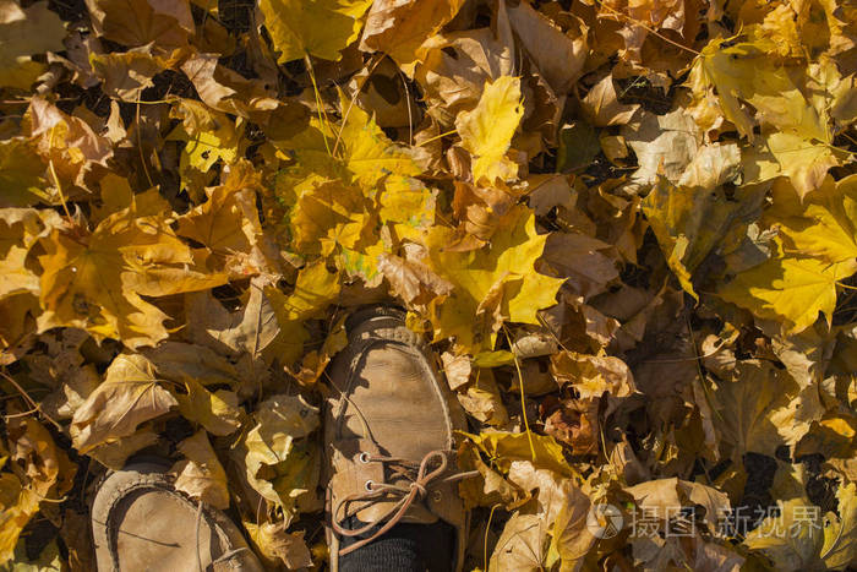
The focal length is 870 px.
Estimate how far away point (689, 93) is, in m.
0.733
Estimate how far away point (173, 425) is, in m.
0.715
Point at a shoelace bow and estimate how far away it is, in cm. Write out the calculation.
Pixel: (388, 489)
Edge pixels: (336, 532), (446, 458)
Size in pixels = √((446 − 336)² + (532 − 458)²) = 133 px
Actual size ≈ 10.9 cm
Depth = focal length × actual size / size in pixels = 870 × 10.9 / 133 = 71.3 cm
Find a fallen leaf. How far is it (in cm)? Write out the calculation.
Pixel: (492, 129)
Edge pixels: (486, 180), (501, 77)
Size in pixels = √((501 − 486)² + (180 − 77)²) = 104 px
Actual size ≈ 7.7 cm
Depth = focal length × actual size / size in pixels = 870 × 7.7 / 104 = 64.4 cm
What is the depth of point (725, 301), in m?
0.736
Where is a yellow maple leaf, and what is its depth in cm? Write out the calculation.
Pixel: (116, 277)
Edge pixels: (41, 289), (222, 274)
Size in pixels = √((222 − 41)² + (289 − 274)²) = 182 px
Actual size ≈ 13.1 cm
Depth = focal length × actual size / size in pixels = 870 × 13.1 / 182 = 62.6 cm
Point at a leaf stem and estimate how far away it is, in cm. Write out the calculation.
Pixel: (522, 396)
Edge pixels: (503, 323), (534, 462)
Size in pixels = √((534 − 503)² + (462 − 323)²) = 142 px
Actual size ≈ 11.1 cm
Depth = focal length × actual size / size in pixels = 870 × 11.1 / 142 = 68.0 cm
